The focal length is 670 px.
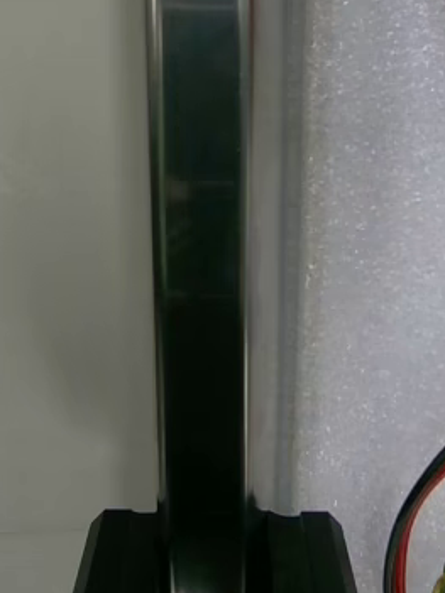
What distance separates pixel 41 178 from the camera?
0.11 metres

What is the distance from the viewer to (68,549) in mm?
132

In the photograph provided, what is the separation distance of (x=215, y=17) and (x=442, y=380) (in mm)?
71

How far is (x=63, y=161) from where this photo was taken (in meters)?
0.11

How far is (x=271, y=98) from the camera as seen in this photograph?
0.320 feet

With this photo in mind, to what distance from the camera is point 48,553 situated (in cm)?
13.2

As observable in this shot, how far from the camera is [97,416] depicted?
12.2 cm

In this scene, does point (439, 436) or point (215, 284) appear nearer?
point (215, 284)

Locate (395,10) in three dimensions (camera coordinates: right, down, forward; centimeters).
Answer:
(2.5, -4.1, 9.3)

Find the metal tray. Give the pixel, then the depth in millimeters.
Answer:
(202, 92), 74 millimeters

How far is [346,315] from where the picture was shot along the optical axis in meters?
0.11

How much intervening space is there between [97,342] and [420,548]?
67 mm

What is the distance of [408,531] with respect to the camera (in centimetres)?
11.8

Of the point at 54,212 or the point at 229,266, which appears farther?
the point at 54,212

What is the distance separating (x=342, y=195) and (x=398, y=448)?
45 millimetres

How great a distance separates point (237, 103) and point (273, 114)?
0.083ft

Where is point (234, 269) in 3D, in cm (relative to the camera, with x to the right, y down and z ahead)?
(0.1, -0.3, 8.1)
